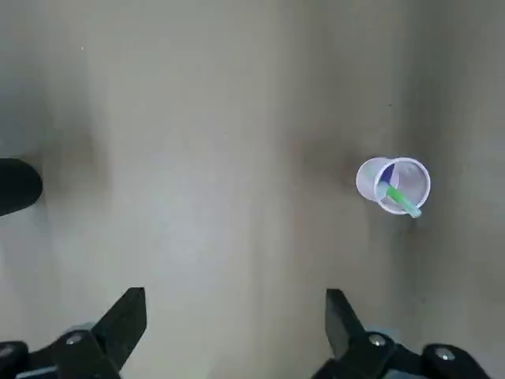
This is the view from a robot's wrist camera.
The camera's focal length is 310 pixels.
Prompt: On the wrist camera, does the arm need to shift up or down to be pointed dead at the purple pen at (387, 174)?
Response: up

Prompt: How far away does the green pen at (400, 197) sit from the point where this was shot, in cm? Digits only.
Response: 48.1

Prompt: Should the TCP slide left or right to align with the purple pen at (387, 174)?
Response: right

Prompt: distance left right from fingers to the green pen at (400, 197), in cm? Digits only. Count right as positive.
Response: 23.4

